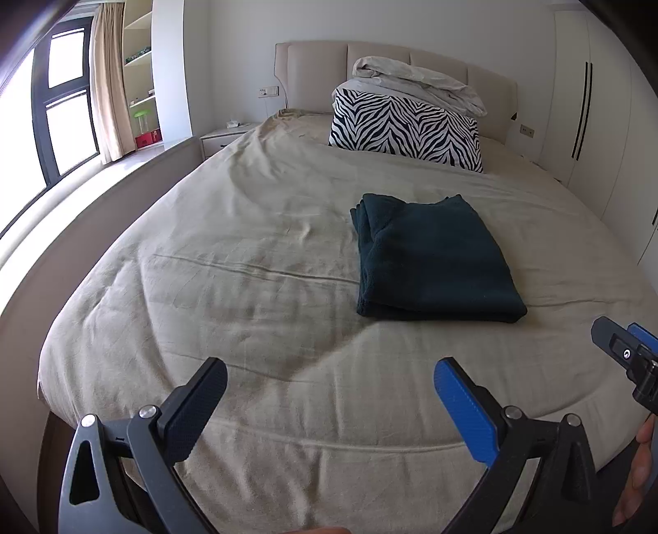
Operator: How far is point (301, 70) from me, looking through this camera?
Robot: About 129.1 cm.
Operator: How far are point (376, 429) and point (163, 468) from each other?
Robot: About 18.6 cm.
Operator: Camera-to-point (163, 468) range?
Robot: About 4.1 cm.
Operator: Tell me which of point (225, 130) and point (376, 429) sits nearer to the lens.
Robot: Point (376, 429).
